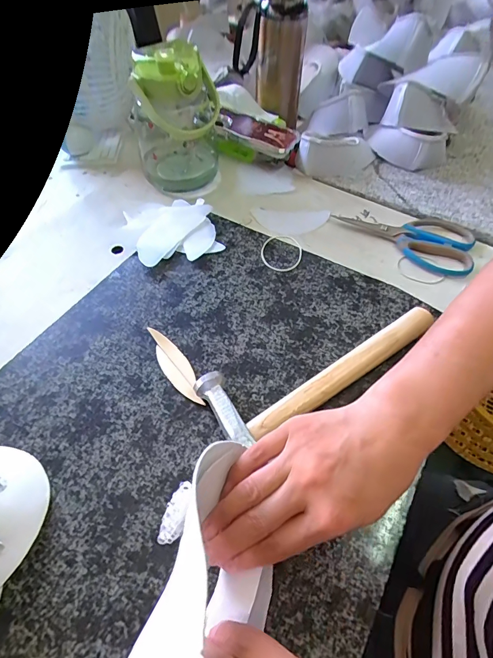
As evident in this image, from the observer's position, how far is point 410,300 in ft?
1.369

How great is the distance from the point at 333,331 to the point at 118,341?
0.741 feet

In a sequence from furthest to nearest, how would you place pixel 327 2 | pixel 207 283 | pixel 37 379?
pixel 327 2 → pixel 207 283 → pixel 37 379

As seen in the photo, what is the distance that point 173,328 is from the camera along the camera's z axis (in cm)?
39.6

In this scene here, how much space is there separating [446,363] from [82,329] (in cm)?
34.3

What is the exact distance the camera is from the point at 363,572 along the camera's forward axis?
0.269 m

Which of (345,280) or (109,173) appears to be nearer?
(345,280)

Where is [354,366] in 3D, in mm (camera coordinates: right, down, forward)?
(101, 35, 348)

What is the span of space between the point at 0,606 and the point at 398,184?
658mm

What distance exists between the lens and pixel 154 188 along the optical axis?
0.561 meters

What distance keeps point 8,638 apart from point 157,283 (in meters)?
0.324

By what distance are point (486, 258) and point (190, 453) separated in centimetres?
44.2

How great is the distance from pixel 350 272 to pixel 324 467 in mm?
271

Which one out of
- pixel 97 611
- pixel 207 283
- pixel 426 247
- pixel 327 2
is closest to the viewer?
pixel 97 611

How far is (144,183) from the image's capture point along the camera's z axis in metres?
0.573

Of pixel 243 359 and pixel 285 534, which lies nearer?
pixel 285 534

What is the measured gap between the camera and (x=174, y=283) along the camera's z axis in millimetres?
434

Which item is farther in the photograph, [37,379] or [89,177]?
[89,177]

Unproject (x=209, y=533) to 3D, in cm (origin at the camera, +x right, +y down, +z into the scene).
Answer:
(-2.5, 13.8, 25.0)

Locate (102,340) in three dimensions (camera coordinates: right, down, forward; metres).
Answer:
(-0.150, 0.012, 0.386)

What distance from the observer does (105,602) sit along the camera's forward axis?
0.847 feet

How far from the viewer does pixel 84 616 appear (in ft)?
0.831

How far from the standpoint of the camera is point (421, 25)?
1.934ft
